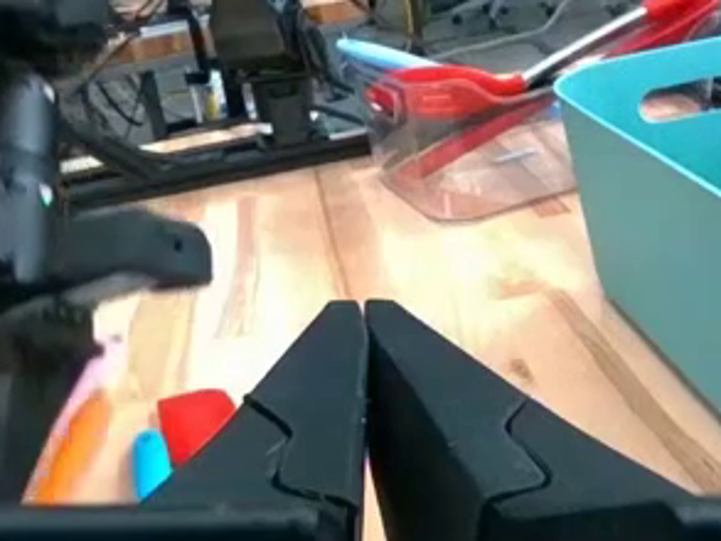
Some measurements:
**How far into the scene is the point at column 70, row 30, counting from the camera? Reply in plain English.**
11.9 inches from the camera.

**What distance is the point at column 653, row 392 from the camera at? Reply in plain English.**
The depth is 14.9 inches.

**Please compare the point at column 166, row 38 and the point at column 306, row 281 and say which is nearer to the camera. Reply in plain English.**
Closer: the point at column 306, row 281

**What is the distance between the point at column 166, row 38 and the point at column 653, row 392, measured point to point? Reply in plain English.**
Best guess: 55.7 inches.

**Guess how far the point at column 178, row 431 is from the lens. Reply in plain English.**
It's 15.6 inches away.

**Determine whether the point at column 702, row 75 is located at a distance greater than 12 inches from the camera.**
Yes.

**For this image, determine the depth of the point at column 476, row 205. Reply in plain English.**
The point at column 476, row 205 sits about 23.3 inches away.

